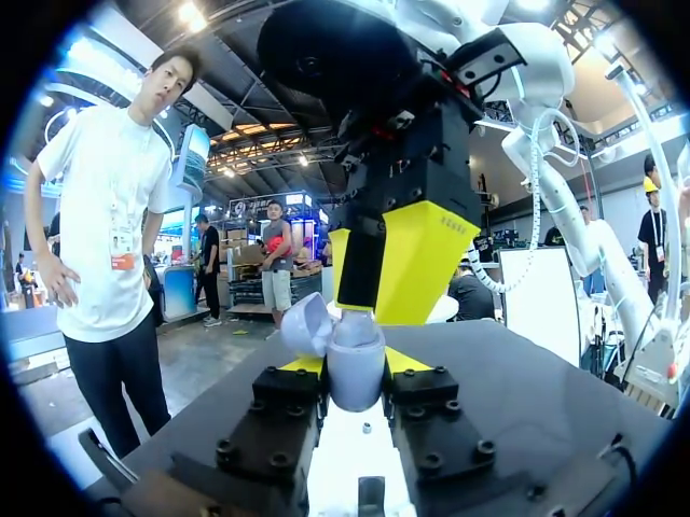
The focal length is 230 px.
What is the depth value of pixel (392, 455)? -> Approximately 17.0 centimeters
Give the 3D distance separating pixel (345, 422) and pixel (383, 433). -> Approximately 5.0 centimeters
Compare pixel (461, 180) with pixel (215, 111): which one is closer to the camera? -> Pixel (461, 180)
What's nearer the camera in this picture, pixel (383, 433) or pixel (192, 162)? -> Pixel (383, 433)
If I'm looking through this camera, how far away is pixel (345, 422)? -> Approximately 23.1 centimeters
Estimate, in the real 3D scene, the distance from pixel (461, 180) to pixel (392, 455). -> Approximately 24.9 centimeters
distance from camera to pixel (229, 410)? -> Approximately 23.0 centimeters
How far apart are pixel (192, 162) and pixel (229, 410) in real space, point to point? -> Approximately 348.9 centimeters
